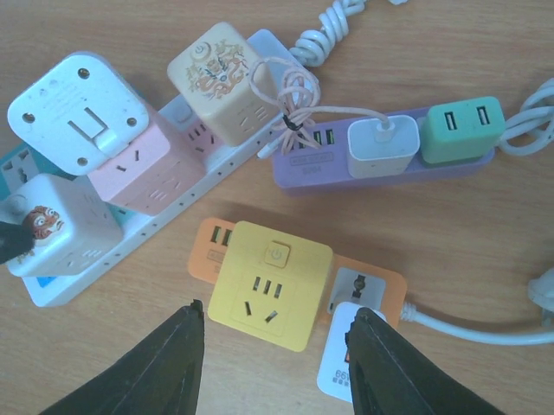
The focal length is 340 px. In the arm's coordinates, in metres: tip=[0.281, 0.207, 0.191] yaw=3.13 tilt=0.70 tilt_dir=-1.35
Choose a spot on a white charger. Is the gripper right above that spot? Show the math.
White charger: pixel (333, 375)
Going straight down, the gripper lands at: (309, 306)
Gap right in the image ≈ 0.011 m
Gap up in the image ≈ -0.036 m
Image right, in the arm's axes = (cos(yaw), sin(yaw)) = (cos(3.13), sin(3.13)) = (-1.000, 0.012)
Image up, in the arm's axes = (-sin(yaw), cos(yaw)) = (-0.012, -1.000)
Move = gap right × image right + gap up × image up = 0.011 × (-1.000, 0.012) + (-0.036) × (-0.012, -1.000) = (-0.011, 0.036) m
Goal = tip + move = (0.281, 0.207) + (-0.011, 0.036) = (0.270, 0.243) m
Length of the move = √((-0.011)² + 0.036²) = 0.038 m
Lined up (within 0.02 m)? 0.038 ≥ 0.02, so no
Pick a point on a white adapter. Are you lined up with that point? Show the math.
White adapter: pixel (80, 114)
Going straight down, the gripper lands at: (309, 306)
Gap right in the image ≈ -0.127 m
Gap up in the image ≈ 0.108 m
Image right, in the arm's axes = (cos(yaw), sin(yaw)) = (cos(3.13), sin(3.13)) = (-1.000, 0.012)
Image up, in the arm's axes = (-sin(yaw), cos(yaw)) = (-0.012, -1.000)
Move = gap right × image right + gap up × image up = -0.127 × (-1.000, 0.012) + 0.108 × (-0.012, -1.000) = (0.126, -0.110) m
Goal = tip + move = (0.281, 0.207) + (0.126, -0.110) = (0.407, 0.097) m
Length of the move = √(0.126² + (-0.110)²) = 0.167 m
Lined up (within 0.02 m)? 0.167 ≥ 0.02, so no
